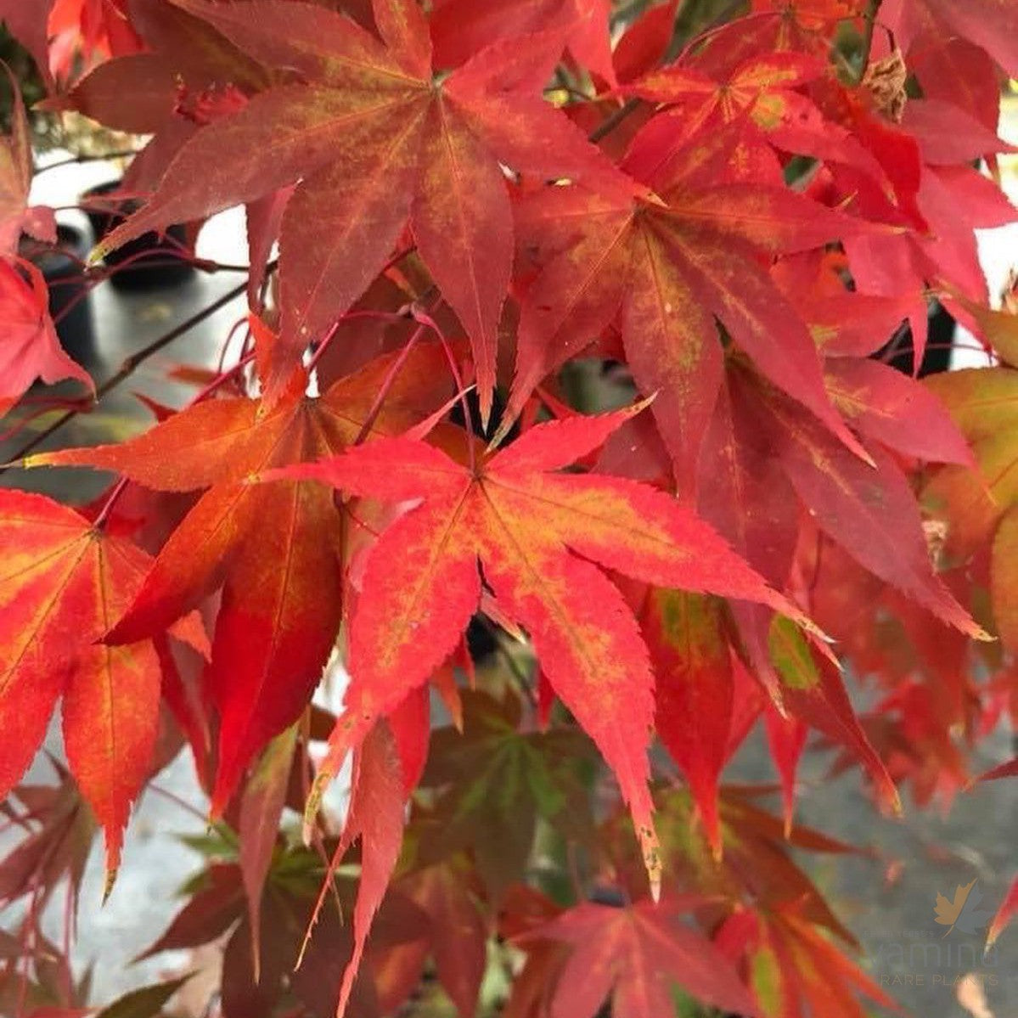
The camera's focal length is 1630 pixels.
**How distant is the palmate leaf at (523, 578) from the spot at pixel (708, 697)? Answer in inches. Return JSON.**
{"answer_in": 2.5}

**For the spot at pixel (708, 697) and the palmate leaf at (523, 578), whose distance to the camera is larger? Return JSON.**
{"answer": "spot at pixel (708, 697)"}

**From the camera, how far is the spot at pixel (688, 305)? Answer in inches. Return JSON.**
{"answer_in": 11.3}

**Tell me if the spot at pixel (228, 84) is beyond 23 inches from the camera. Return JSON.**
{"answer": false}

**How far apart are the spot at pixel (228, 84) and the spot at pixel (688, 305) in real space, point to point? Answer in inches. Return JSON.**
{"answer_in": 4.0}

